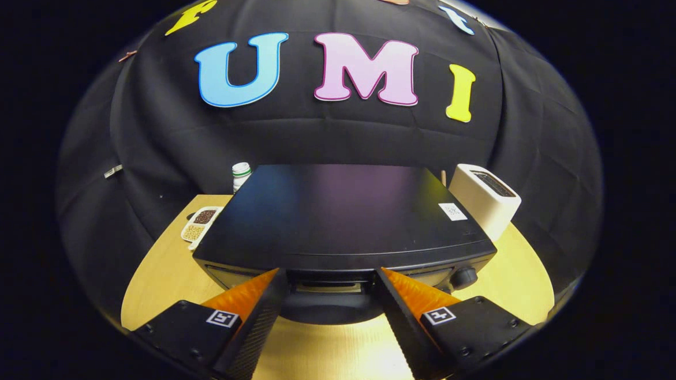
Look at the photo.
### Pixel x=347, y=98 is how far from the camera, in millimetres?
551 mm.

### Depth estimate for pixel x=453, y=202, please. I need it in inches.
I'd estimate 8.8 in.

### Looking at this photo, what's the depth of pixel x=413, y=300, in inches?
Maybe 3.4 in.

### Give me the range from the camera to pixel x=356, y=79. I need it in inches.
It's 20.3 in away.

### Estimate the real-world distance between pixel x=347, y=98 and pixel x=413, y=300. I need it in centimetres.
It's about 62.4 cm.

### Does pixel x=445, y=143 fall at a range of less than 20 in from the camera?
no

